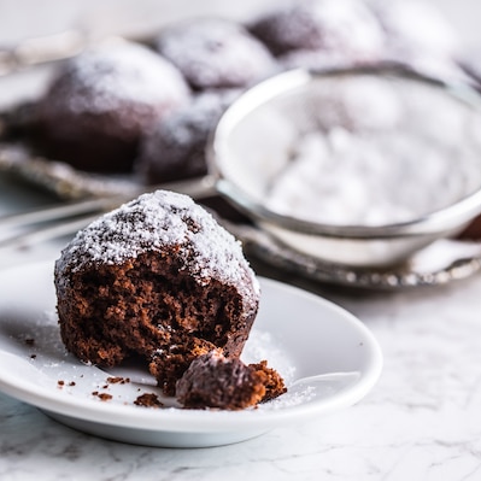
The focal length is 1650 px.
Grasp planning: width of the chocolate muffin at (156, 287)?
Approx. 66mm.

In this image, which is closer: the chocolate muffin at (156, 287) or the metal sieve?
The chocolate muffin.

